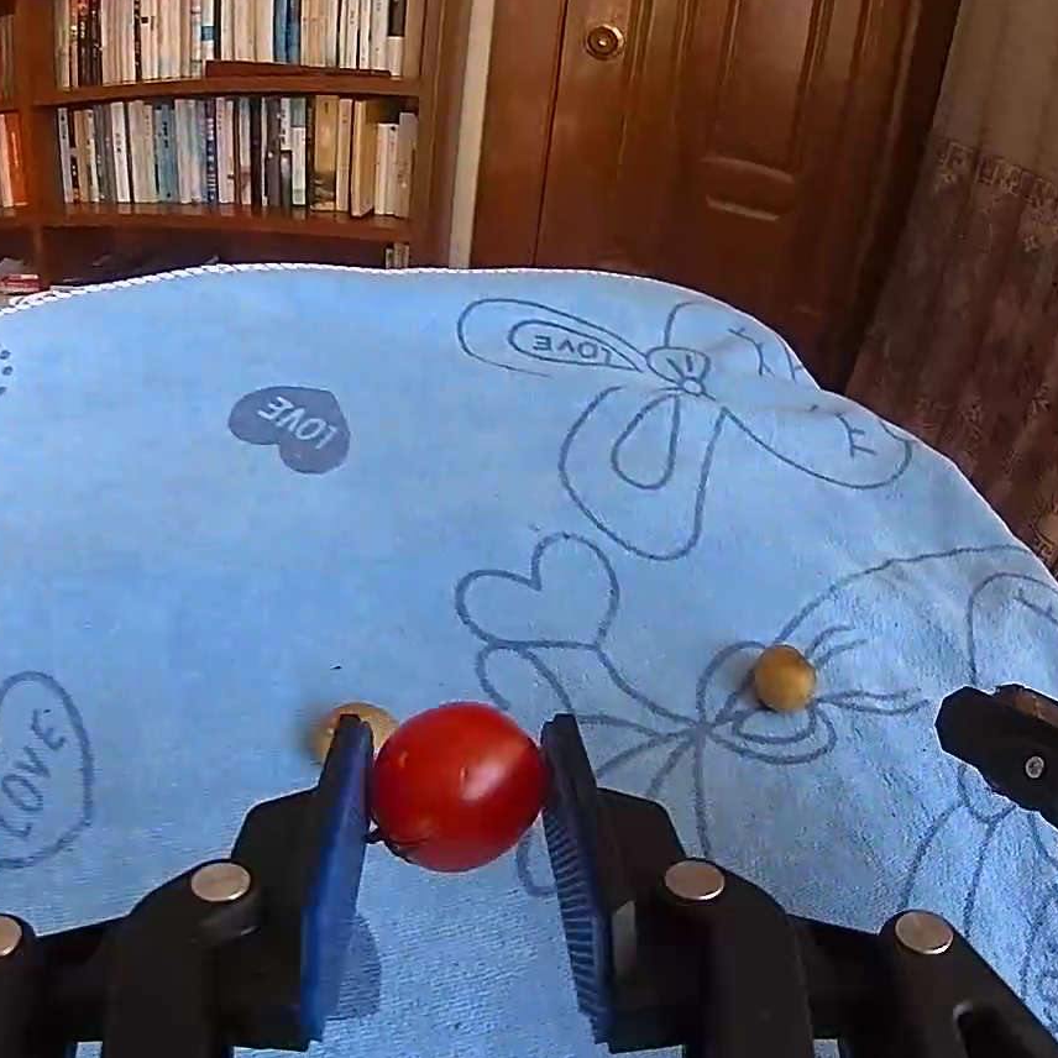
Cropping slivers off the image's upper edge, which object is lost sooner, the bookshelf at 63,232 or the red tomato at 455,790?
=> the bookshelf
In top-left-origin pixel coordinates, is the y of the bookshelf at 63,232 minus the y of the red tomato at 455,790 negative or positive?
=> negative
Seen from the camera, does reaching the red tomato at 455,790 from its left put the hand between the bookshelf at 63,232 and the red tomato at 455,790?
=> yes
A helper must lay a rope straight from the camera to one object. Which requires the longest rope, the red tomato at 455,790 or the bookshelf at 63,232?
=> the bookshelf
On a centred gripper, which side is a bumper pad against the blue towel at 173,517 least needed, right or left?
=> right
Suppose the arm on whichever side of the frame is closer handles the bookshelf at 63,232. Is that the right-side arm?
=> no
